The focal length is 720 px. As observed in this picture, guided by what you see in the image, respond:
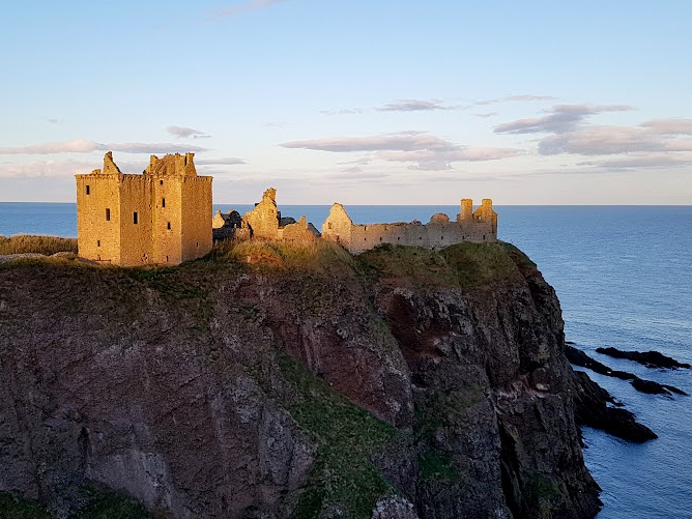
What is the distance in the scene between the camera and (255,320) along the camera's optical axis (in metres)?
54.9

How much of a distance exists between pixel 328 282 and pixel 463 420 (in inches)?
643

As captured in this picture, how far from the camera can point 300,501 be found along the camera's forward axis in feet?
160

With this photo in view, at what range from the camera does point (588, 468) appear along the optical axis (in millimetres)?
75729

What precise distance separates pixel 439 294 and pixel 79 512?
121 ft

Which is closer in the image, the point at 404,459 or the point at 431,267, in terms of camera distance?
the point at 404,459

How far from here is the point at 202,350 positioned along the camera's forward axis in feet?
170

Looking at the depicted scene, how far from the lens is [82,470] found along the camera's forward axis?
48032 mm

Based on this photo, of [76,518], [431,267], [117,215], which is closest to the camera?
[76,518]

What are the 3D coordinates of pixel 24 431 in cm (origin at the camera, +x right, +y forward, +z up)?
(-2175, 4684, -1164)

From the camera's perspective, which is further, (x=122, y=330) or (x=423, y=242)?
(x=423, y=242)

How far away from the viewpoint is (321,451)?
50514mm

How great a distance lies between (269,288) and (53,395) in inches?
714

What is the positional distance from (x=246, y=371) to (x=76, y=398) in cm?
1211

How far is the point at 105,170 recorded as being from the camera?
2201 inches

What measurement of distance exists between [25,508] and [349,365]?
2604 centimetres

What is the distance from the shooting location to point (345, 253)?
6824cm

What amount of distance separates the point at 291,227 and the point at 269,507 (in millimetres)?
24198

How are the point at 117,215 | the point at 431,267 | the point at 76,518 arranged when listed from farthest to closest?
the point at 431,267, the point at 117,215, the point at 76,518

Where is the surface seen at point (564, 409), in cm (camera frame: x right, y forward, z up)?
(2142, 7164, -1483)

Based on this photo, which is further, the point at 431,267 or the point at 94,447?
the point at 431,267

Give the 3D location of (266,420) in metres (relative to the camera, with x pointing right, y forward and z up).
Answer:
(-5.72, 51.09, -11.60)

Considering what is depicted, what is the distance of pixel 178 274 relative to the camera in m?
55.3
